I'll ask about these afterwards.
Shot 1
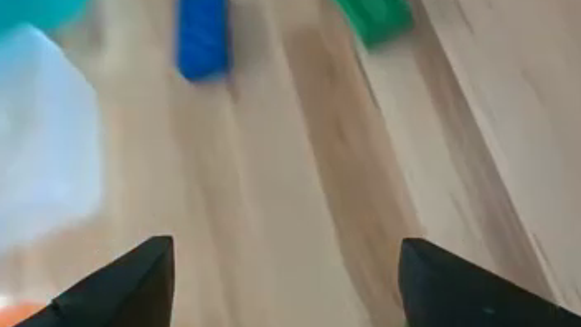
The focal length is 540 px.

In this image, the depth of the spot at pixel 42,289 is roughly 34.3 centimeters.
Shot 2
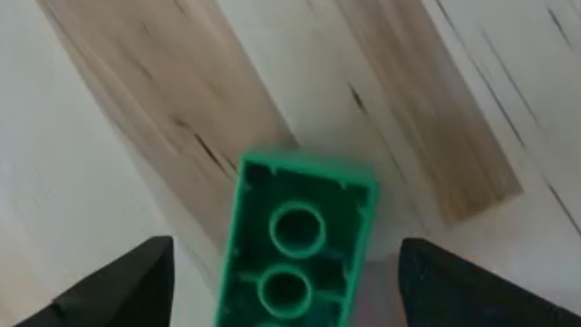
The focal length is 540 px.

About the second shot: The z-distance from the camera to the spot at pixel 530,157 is 13.8 centimeters.
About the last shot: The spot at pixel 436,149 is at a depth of 14.0 centimeters.
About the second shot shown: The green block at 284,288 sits 12.9 centimeters from the camera.
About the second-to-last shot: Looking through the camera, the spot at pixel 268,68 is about 34.2 centimeters away.
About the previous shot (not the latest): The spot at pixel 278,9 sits 35.7 centimeters from the camera.
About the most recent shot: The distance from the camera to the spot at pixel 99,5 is 14.1 centimeters.
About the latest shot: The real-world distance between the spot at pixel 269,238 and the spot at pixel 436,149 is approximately 4.9 centimeters.
